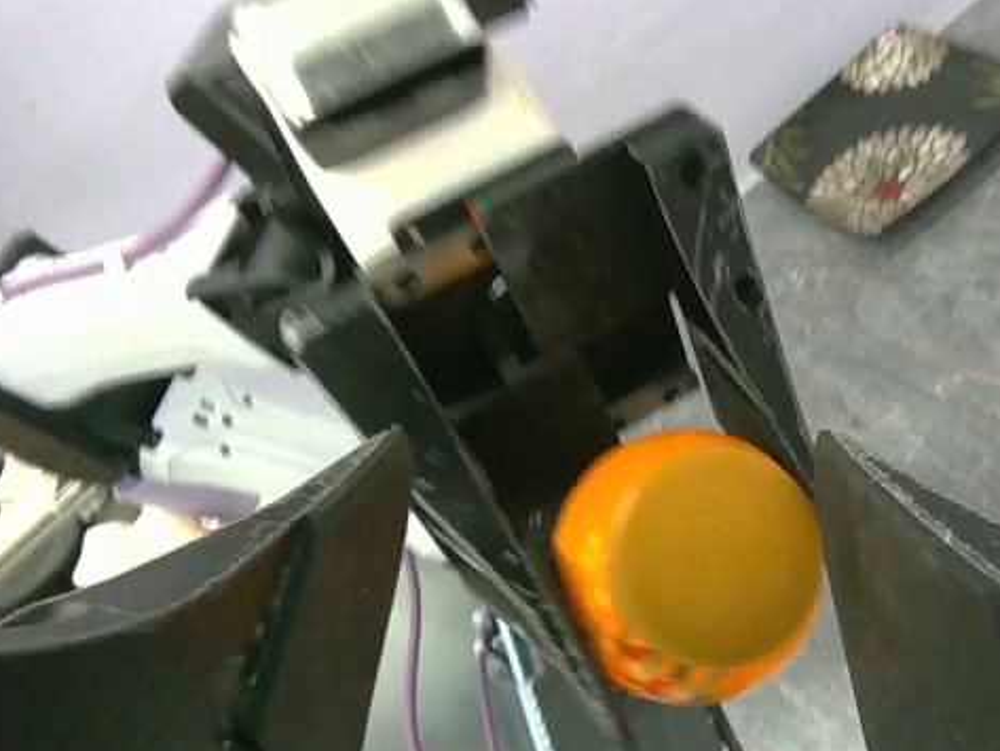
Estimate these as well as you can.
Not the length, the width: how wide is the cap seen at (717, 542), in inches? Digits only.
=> 1.6
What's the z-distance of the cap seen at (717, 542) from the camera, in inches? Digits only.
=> 6.2
